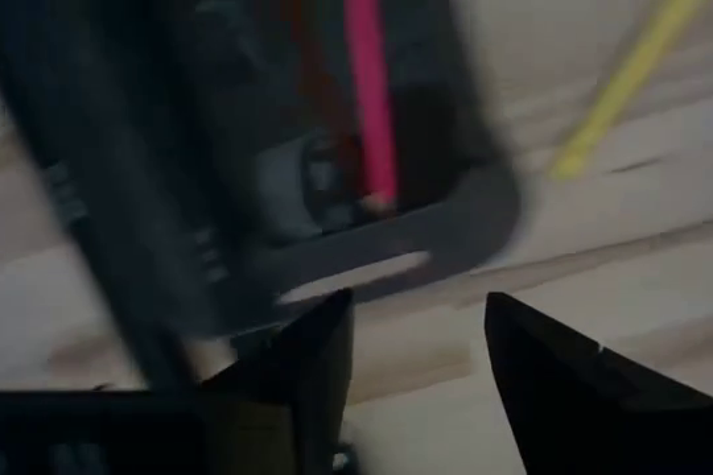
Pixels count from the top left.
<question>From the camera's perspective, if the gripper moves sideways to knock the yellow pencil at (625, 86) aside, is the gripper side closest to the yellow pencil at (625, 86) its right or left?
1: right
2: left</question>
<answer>1</answer>
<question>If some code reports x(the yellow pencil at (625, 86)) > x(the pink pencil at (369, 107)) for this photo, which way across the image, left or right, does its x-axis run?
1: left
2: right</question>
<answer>2</answer>
